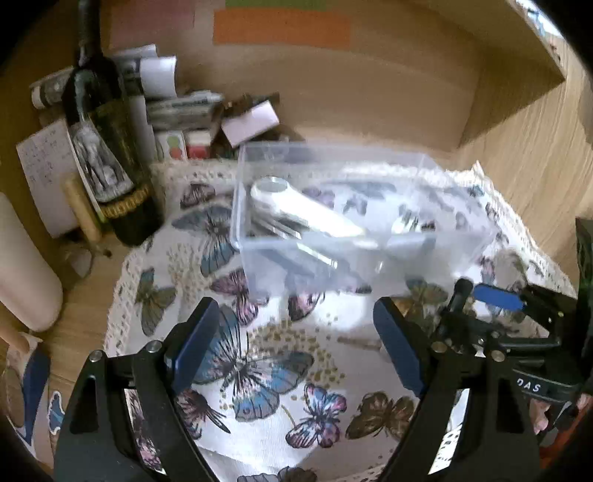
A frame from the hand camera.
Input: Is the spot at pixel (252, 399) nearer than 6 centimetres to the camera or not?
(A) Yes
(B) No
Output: (B)
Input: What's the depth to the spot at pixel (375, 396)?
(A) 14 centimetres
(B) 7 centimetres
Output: (A)
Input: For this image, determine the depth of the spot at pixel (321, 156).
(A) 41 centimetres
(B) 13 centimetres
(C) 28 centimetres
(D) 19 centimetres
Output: (C)
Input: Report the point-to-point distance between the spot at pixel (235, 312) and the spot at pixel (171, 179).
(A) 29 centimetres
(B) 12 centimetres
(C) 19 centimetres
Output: (C)
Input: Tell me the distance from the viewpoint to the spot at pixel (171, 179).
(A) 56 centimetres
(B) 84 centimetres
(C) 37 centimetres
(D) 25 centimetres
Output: (D)
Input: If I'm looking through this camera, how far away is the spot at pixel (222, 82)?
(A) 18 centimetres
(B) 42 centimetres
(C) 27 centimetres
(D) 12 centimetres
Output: (C)
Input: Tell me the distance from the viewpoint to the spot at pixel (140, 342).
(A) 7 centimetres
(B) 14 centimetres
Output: (B)
